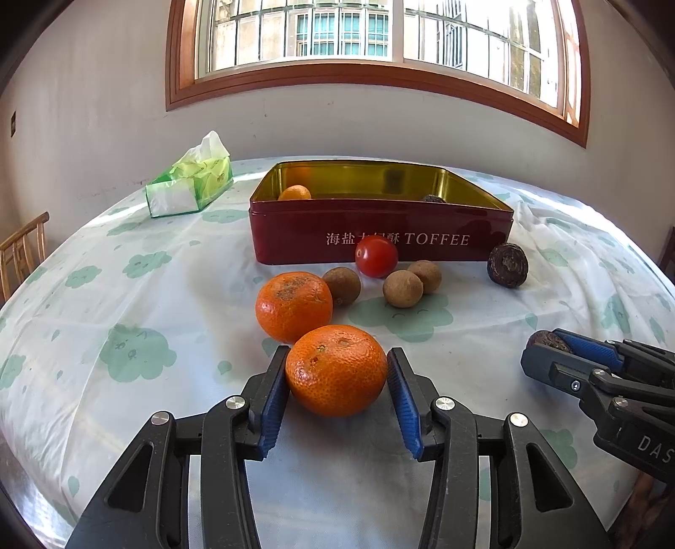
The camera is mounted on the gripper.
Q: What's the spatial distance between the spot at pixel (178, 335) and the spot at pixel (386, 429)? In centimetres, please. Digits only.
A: 12.9
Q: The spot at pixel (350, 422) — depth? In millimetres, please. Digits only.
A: 103
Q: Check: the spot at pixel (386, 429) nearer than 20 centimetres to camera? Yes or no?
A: Yes
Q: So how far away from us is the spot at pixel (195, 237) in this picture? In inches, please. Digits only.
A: 9.4
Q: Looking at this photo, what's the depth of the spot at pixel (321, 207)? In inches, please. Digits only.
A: 7.0
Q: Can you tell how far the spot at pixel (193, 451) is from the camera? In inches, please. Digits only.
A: 2.4
